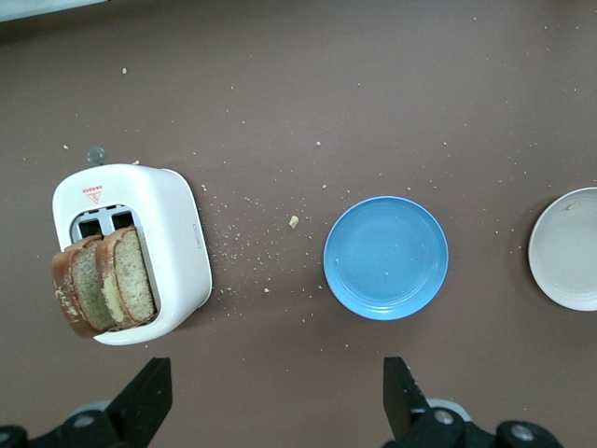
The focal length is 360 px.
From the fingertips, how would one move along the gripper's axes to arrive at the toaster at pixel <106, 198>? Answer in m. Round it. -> Estimate: 0.22 meters to the left, 0.07 meters up and 0.27 meters forward.
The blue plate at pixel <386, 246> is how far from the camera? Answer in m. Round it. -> Depth: 0.58 meters.
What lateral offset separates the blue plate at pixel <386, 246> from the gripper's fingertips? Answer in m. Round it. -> 0.15 meters to the right to line up with the blue plate at pixel <386, 246>.
